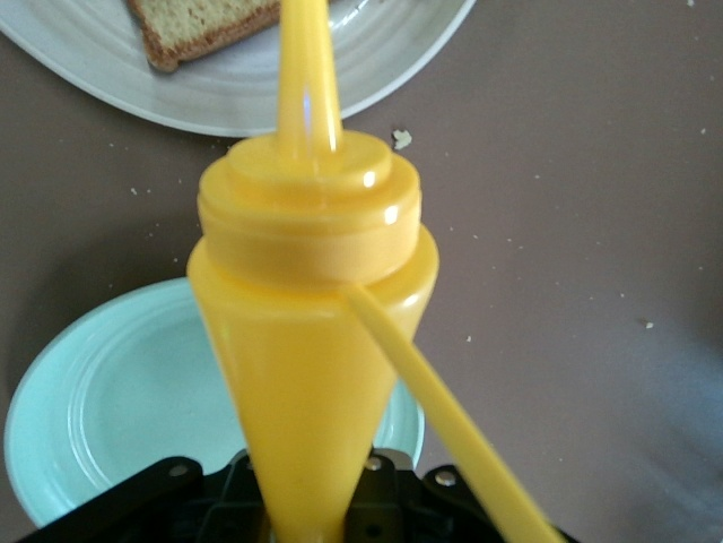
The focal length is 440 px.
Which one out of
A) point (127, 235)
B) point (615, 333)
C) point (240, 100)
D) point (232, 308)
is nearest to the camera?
point (232, 308)

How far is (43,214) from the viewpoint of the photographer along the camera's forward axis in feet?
0.61

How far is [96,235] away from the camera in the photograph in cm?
19.2

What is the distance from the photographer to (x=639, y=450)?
333 millimetres

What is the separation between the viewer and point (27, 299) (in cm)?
19.6

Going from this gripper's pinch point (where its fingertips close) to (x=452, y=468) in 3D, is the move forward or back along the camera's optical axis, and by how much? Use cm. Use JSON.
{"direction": "back", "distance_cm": 5.3}

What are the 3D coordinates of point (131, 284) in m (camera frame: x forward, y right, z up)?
(0.204, -0.109, -0.005)

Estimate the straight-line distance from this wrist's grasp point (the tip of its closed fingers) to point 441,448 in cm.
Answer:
15.0

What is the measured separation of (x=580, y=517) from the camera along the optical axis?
350 millimetres

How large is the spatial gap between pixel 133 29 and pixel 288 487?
16.8 centimetres

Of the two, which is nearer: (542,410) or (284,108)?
(284,108)

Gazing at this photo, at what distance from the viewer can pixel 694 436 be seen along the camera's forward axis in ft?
1.12

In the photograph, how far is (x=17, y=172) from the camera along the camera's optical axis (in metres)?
0.18

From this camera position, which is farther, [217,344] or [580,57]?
[580,57]

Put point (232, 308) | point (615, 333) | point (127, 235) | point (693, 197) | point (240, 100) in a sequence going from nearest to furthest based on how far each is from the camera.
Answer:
point (232, 308) → point (240, 100) → point (127, 235) → point (693, 197) → point (615, 333)

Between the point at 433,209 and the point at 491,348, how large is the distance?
98 millimetres

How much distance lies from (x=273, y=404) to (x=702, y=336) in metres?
0.34

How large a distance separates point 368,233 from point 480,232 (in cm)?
17.3

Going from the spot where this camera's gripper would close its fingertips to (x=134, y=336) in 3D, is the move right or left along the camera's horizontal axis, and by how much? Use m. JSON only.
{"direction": "left", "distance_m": 0.098}

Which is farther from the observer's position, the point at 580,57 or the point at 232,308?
the point at 580,57

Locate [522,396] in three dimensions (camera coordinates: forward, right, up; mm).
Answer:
(286, 104, -81)

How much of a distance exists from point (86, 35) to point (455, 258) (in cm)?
18.6

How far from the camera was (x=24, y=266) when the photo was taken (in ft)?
0.63

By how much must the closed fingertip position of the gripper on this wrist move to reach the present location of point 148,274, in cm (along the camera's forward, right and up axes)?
(3.9, -9.0, 5.9)

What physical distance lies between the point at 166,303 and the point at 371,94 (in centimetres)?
12.8

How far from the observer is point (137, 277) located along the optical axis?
0.666 ft

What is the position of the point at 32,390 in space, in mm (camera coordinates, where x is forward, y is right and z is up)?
(195, -150, -53)
